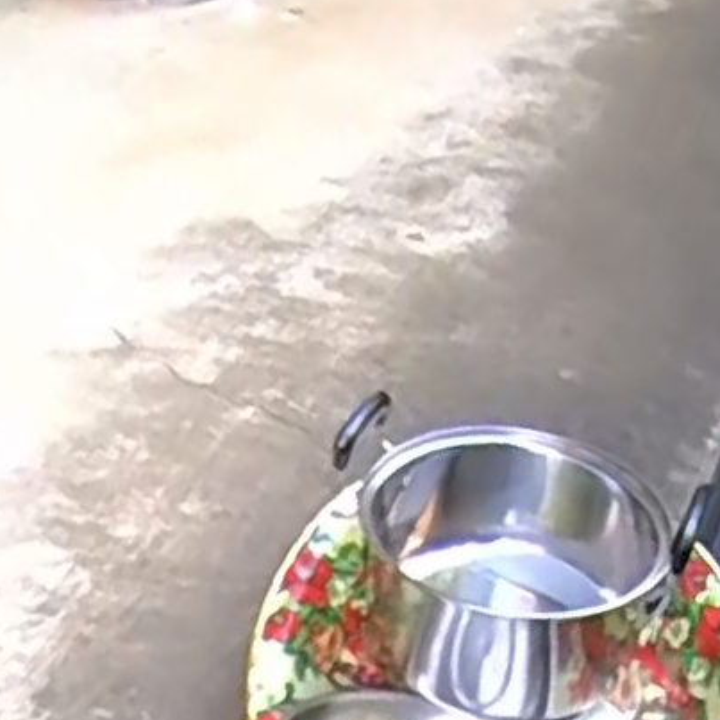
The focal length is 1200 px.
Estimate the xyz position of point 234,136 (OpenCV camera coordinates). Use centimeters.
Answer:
(-14.5, -26.1, 142.0)

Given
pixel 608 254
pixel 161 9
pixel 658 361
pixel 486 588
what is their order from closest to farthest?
pixel 486 588
pixel 658 361
pixel 608 254
pixel 161 9

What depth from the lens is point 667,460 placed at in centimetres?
97.1

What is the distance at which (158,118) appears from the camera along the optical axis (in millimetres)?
1488

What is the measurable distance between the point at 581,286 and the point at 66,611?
1.891 feet

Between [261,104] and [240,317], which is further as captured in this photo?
[261,104]

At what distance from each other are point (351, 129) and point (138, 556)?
2.390 feet

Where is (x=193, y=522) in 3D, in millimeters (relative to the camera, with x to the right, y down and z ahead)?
(-122, 120, 908)

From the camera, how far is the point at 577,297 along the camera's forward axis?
3.715 ft

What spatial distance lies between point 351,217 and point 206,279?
0.183m

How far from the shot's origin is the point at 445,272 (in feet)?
3.911

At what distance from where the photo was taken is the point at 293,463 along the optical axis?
0.954m

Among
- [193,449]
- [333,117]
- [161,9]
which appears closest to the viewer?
[193,449]

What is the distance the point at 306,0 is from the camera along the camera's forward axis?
1799mm

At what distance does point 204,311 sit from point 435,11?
82.9cm

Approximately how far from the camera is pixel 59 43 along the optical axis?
5.502 feet

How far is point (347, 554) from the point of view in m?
0.815

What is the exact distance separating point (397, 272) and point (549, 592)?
444 mm

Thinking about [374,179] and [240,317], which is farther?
[374,179]

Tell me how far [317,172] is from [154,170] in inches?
7.05

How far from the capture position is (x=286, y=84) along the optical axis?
1.554 meters

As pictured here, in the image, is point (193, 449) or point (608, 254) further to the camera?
point (608, 254)

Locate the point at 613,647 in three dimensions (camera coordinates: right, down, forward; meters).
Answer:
(0.166, 0.189, 0.784)
